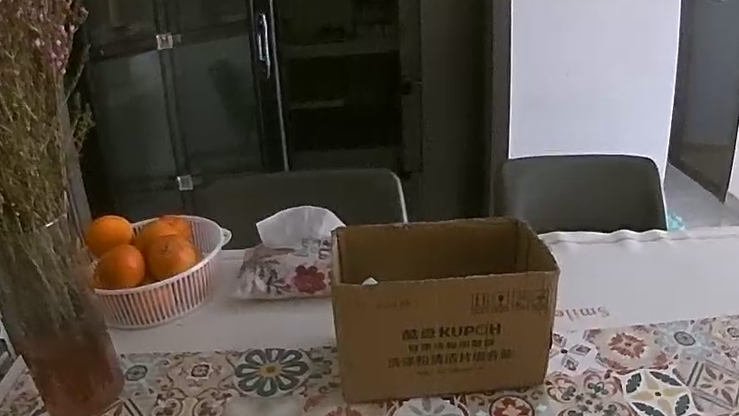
The cardboard box @ (455,314) measures twenty-three centimetres across.
The straight-line distance between the cardboard box @ (455,314) and the vase @ (38,269) is forty-five centimetres.
